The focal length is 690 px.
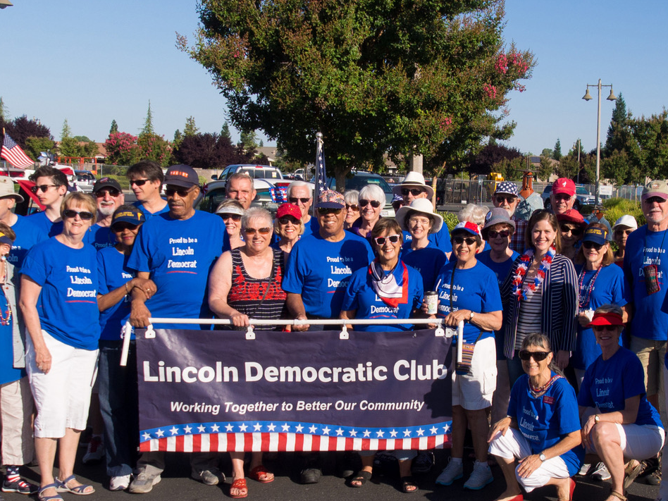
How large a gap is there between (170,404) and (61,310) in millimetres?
987

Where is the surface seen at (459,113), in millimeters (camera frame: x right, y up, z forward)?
(2855, 3123, 15764)

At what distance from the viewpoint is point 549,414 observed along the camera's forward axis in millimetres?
4628

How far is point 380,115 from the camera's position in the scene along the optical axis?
49.8 ft

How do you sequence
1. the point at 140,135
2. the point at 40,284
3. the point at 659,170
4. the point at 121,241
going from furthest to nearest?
the point at 140,135, the point at 659,170, the point at 121,241, the point at 40,284

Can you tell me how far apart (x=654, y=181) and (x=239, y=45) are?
1023 cm

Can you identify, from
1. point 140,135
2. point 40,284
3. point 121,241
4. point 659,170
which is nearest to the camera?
point 40,284

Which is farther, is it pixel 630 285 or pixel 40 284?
pixel 630 285

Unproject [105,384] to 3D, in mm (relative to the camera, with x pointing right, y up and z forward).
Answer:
(-1654, -968, 4902)

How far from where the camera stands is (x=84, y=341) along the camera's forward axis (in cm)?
466

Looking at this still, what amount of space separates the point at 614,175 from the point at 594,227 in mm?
46166

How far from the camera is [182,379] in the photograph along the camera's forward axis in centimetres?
476

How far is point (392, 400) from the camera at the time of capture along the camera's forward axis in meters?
4.92

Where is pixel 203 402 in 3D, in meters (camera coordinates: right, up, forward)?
(-0.91, -1.07, 4.79)

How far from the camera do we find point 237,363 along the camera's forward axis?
4787 millimetres

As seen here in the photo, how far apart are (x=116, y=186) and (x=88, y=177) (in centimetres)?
2619

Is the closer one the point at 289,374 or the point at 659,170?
the point at 289,374

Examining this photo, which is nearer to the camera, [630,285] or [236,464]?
[236,464]

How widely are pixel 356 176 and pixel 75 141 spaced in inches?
1684

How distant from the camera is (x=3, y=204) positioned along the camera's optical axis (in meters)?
5.58

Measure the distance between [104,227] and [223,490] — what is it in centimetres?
266

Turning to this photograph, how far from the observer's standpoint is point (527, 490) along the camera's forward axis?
15.1 ft

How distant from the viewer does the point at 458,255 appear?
5.06 meters
